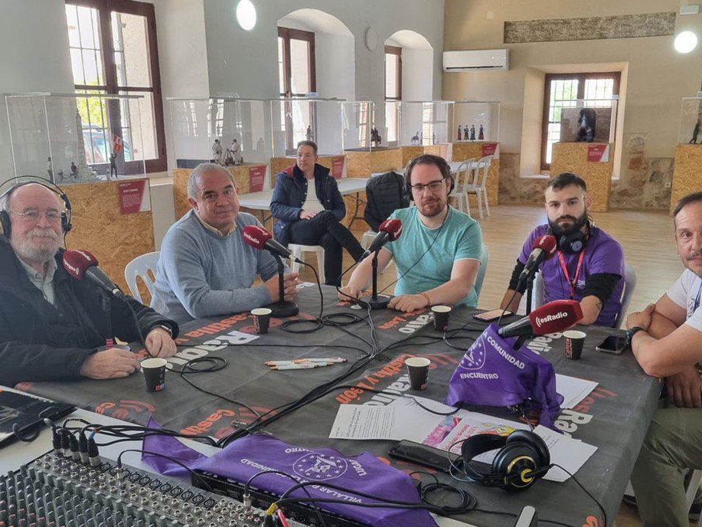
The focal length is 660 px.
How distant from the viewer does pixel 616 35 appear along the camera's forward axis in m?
9.73

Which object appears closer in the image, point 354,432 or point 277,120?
point 354,432

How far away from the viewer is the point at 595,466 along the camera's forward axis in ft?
4.28

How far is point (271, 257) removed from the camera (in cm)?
299

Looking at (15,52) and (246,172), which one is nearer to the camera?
(15,52)

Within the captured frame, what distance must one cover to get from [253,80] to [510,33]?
5.17 meters

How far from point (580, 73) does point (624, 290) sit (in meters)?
9.00

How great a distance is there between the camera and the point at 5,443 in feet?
4.59

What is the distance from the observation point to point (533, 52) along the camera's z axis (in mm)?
10301

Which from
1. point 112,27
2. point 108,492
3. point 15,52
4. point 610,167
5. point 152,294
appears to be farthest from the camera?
point 610,167

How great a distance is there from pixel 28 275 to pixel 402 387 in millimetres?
1228

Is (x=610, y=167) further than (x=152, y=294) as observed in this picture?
Yes

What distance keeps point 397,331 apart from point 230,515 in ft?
4.12

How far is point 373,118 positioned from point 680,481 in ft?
25.1

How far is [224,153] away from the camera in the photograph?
6.44m

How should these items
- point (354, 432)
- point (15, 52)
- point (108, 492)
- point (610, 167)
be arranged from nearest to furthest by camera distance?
1. point (108, 492)
2. point (354, 432)
3. point (15, 52)
4. point (610, 167)

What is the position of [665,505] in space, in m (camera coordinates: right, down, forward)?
(0.92, 0.70, 1.88)

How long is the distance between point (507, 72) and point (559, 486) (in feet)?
33.3

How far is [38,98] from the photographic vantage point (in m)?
4.90

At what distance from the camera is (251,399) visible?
1666 millimetres

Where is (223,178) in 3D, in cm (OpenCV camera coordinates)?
(-52, -34, 267)

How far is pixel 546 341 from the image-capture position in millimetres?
2100

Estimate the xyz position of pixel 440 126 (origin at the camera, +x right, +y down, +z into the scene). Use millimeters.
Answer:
(1432, -2181, 10532)
